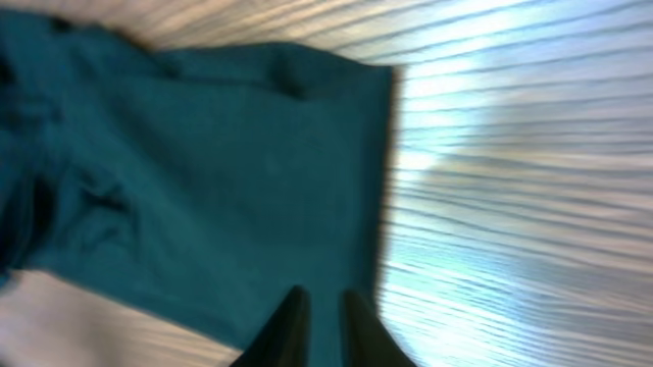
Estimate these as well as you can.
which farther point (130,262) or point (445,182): point (130,262)
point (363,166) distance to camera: 0.191 metres
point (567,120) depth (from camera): 0.144 metres
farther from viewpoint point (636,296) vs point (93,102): point (93,102)
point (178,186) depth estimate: 0.257 metres
